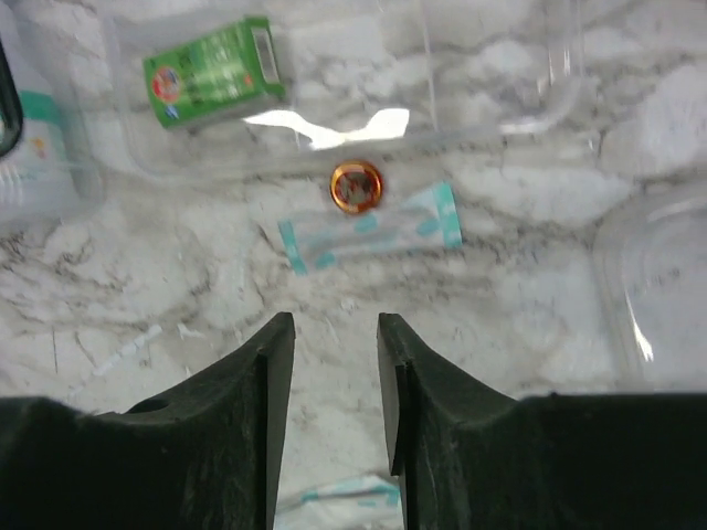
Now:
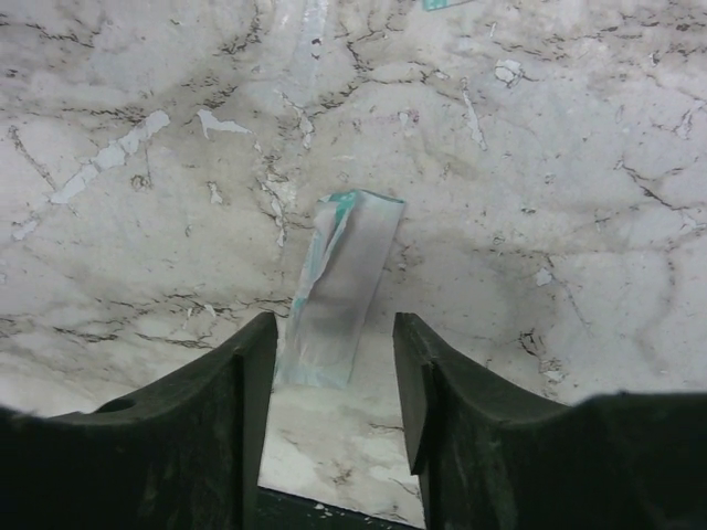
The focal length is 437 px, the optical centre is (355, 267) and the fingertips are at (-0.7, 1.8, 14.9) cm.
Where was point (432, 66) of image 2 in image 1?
[305, 303]
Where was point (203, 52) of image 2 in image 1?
[180, 294]
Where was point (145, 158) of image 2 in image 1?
[148, 350]
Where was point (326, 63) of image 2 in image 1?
[246, 301]
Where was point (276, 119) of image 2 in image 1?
[221, 330]
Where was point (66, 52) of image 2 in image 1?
[108, 294]
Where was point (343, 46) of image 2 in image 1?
[255, 292]
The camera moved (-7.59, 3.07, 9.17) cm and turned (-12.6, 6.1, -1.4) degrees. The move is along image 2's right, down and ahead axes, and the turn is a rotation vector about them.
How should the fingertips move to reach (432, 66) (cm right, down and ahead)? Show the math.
In image 1: (305, 303)
Lens distortion: small
Without the rotation = (305, 303) rotated by (12.6, -6.1, 1.4) degrees = (257, 204)
Shift in x = 257 − 432 = -175 px
Pixels from centre = 257 − 355 = -98 px
Depth = (focal length × move right − pixels from centre × move ahead) ÷ shift = (437 × (-7.59) − (-98) × 9.17) ÷ (-175) = (-3316.83 − (-898.66)) ÷ (-175) = -2418.17 ÷ (-175) = 13.8 cm
Right of the camera = (x − centre x) × depth ÷ focal length = (432 − 355) × 13.8 ÷ 437 = 2.4 cm
Down from the camera = (y − centre y) × depth ÷ focal length = (66 − 267) × 13.8 ÷ 437 = -6.3 cm
From the fingertips = (right, down, depth) − fingertips = (2.4, -6.3, 13.8) − (-0.7, 1.8, 14.9) = (3.1, -8.1, -1.1) cm
Between the fingers? no
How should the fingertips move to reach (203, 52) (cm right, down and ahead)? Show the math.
In image 1: (180, 294)
Lens distortion: small
Without the rotation = (180, 294) rotated by (12.6, -6.1, 1.4) degrees = (121, 191)
Shift in y = 191 − 52 = 139 px
Pixels from centre = 191 − 267 = -76 px
Depth = (focal length × move down − pixels from centre × move ahead) ÷ shift = (437 × 3.07 − (-76) × 9.17) ÷ 139 = (1341.59 − (-696.92)) ÷ 139 = 2038.51 ÷ 139 = 14.7 cm
Right of the camera = (x − centre x) × depth ÷ focal length = (203 − 355) × 14.7 ÷ 437 = -5.1 cm
Down from the camera = (y − centre y) × depth ÷ focal length = (52 − 267) × 14.7 ÷ 437 = -7.2 cm
From the fingertips = (right, down, depth) − fingertips = (-5.1, -7.2, 14.7) − (-0.7, 1.8, 14.9) = (-4.4, -9.0, -0.2) cm
Between the fingers? no
